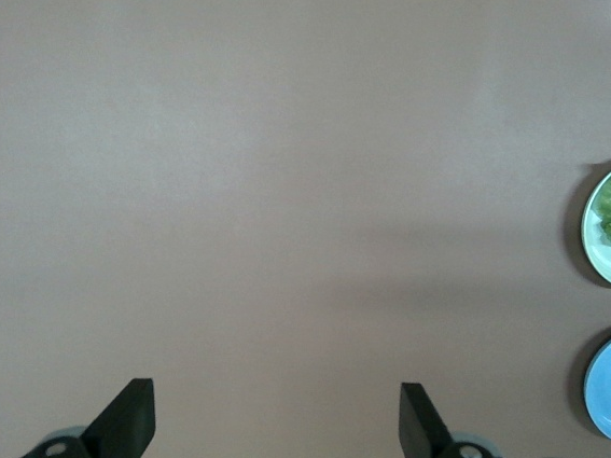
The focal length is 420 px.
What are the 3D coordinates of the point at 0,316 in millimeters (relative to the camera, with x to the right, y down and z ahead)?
(-445, 127, 598)

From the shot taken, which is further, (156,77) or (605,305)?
(605,305)

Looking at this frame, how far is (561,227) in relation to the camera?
611 millimetres

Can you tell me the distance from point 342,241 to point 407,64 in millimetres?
261

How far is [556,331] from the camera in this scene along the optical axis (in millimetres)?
625

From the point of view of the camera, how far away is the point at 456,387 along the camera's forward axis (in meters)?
0.63

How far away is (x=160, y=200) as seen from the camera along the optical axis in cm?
58.8

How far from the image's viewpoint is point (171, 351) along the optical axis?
611mm

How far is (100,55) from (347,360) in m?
0.55

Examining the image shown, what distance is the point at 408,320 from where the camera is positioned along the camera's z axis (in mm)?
616

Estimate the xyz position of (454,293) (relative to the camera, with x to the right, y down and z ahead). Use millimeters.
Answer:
(220, 96, 614)

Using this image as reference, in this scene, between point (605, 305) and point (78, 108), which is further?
point (605, 305)

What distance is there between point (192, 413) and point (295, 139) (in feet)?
1.43

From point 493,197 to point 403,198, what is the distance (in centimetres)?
13.1

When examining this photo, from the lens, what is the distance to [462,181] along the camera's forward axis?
59.9 cm

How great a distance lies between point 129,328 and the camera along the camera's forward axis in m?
0.60

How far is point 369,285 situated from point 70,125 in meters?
0.47

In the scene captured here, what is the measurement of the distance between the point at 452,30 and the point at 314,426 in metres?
0.60

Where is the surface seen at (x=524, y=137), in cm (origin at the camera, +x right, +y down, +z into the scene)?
(31.1, -13.0, 59.6)

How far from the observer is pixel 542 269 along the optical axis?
0.62 meters

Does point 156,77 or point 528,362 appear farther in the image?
point 528,362
